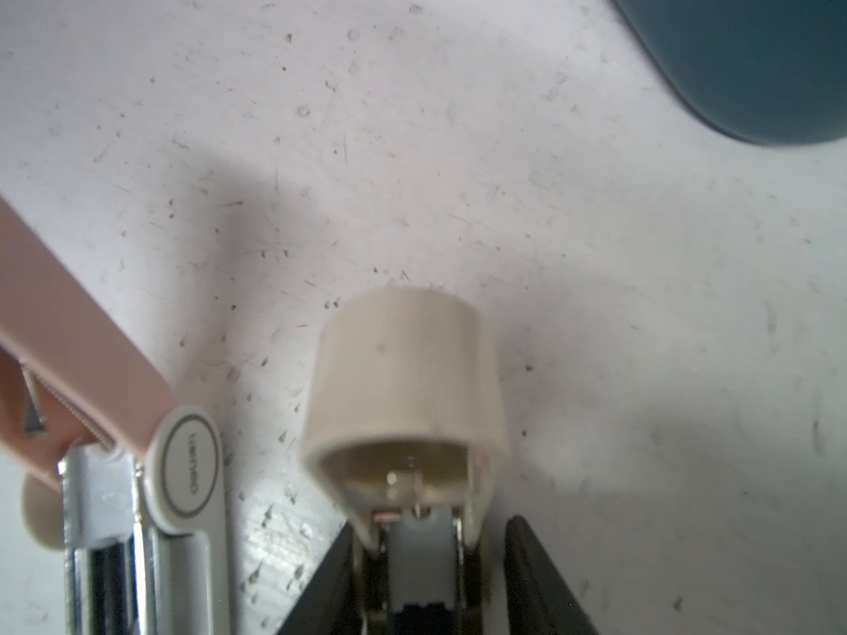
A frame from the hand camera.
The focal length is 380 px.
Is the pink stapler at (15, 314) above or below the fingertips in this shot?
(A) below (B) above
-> B
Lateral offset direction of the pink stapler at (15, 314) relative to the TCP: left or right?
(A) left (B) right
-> A
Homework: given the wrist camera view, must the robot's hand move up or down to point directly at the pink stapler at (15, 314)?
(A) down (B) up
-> B
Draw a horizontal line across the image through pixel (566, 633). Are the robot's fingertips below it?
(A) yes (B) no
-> B
